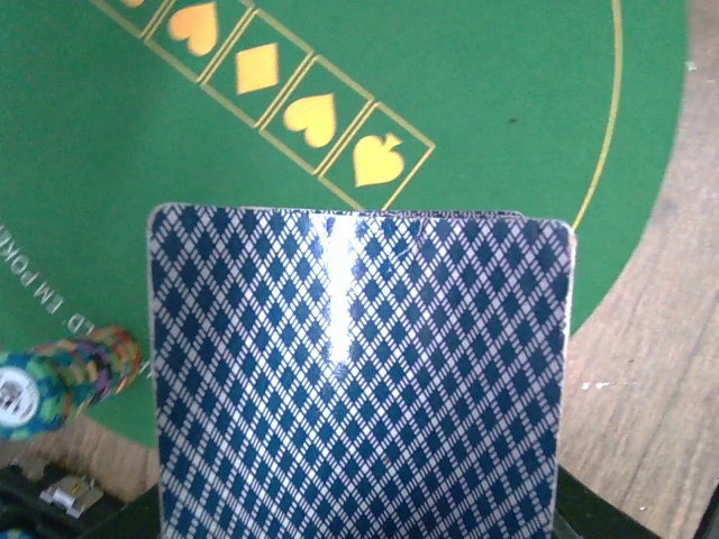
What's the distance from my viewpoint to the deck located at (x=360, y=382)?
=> 6 cm, roughly.
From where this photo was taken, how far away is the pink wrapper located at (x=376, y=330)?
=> I can't spot any pink wrapper.
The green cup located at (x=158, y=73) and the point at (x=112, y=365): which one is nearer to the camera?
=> I don't see any green cup in this image.
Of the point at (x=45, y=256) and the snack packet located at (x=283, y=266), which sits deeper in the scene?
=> I can't spot any snack packet.
